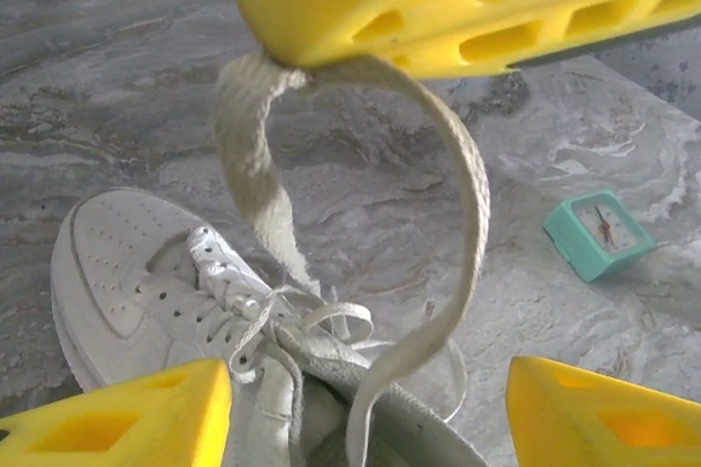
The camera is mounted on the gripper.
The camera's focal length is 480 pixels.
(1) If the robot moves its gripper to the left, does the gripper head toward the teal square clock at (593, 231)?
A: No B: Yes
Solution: A
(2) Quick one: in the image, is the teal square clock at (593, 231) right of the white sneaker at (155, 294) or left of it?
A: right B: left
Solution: A
